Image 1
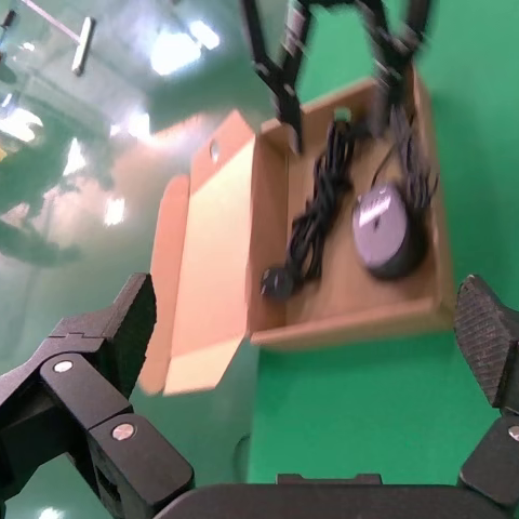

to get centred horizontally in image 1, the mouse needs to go left.
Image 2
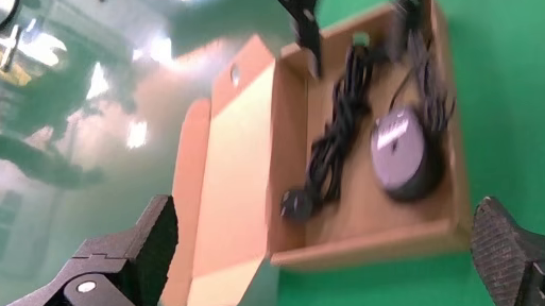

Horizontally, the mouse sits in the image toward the right.
